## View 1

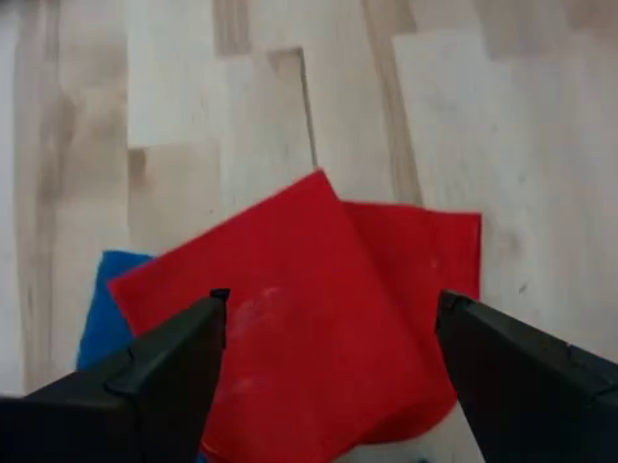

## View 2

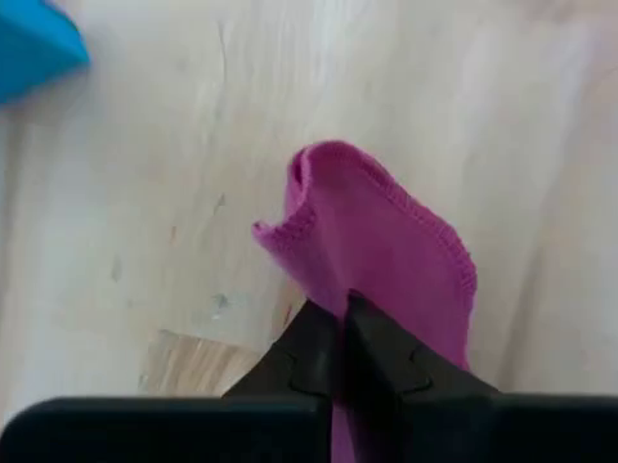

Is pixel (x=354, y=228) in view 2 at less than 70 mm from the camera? No.
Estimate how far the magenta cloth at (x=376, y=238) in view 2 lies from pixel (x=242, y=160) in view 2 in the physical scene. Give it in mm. Approx. 60 mm.
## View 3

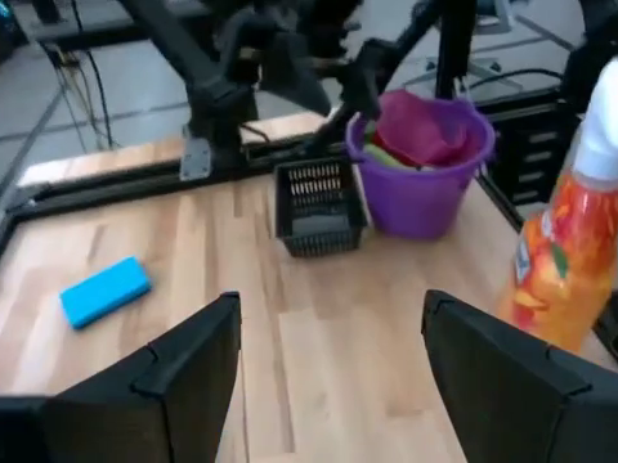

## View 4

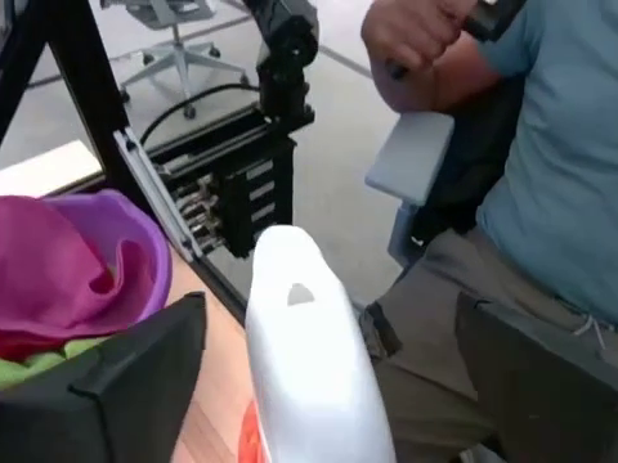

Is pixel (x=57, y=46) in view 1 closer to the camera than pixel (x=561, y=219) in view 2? No.
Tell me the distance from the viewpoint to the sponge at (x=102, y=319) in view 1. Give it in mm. Approx. 153 mm.
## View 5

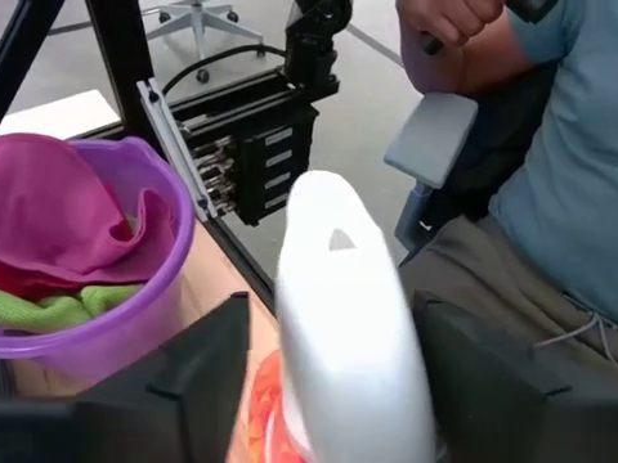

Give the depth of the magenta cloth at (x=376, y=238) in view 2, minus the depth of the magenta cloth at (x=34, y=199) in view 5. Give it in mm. -160 mm.
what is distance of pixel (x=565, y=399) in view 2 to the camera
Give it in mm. Approx. 36 mm.
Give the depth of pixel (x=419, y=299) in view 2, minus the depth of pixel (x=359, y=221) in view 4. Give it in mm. -1476 mm.
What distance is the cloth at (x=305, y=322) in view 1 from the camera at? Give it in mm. Approx. 150 mm.
